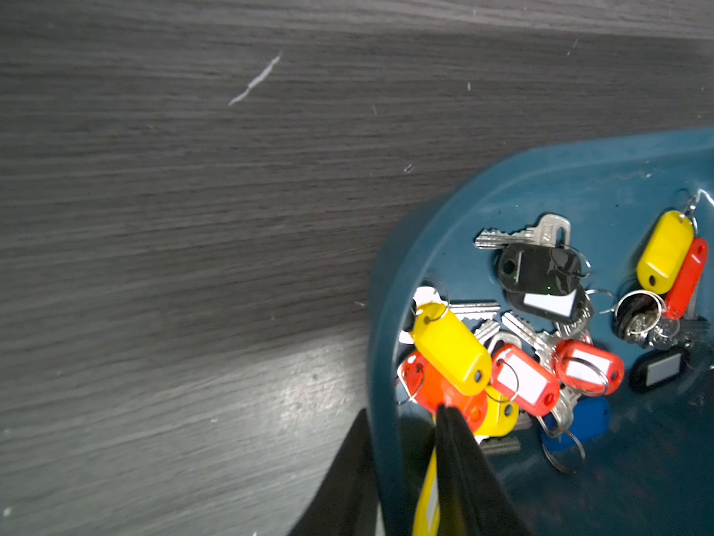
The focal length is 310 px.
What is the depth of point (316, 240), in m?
0.12
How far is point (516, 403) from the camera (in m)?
0.14
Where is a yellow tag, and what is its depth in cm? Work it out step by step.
Pixel: (663, 255)
Edge pixels: (647, 289), (682, 216)
Size in pixels = √((682 − 647)² + (289 − 216)²) = 81 px
Real size ≈ 4.1 cm
Distance from the camera = focal length × real size ÷ size in pixels = 310 × 4.1 ÷ 81 = 15.7 cm
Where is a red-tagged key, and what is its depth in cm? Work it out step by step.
Pixel: (521, 376)
Edge pixels: (510, 398), (537, 362)
Size in pixels = √((537 − 510)² + (398 − 362)²) = 45 px
Real size ≈ 1.9 cm
Distance from the camera = focal length × real size ÷ size in pixels = 310 × 1.9 ÷ 45 = 13.1 cm
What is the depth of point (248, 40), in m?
0.10
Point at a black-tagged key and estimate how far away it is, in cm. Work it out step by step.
Pixel: (536, 269)
Edge pixels: (536, 293), (541, 246)
Size in pixels = √((541 − 536)² + (293 − 246)²) = 47 px
Real size ≈ 1.9 cm
Distance from the camera = focal length × real size ÷ size in pixels = 310 × 1.9 ÷ 47 = 12.5 cm
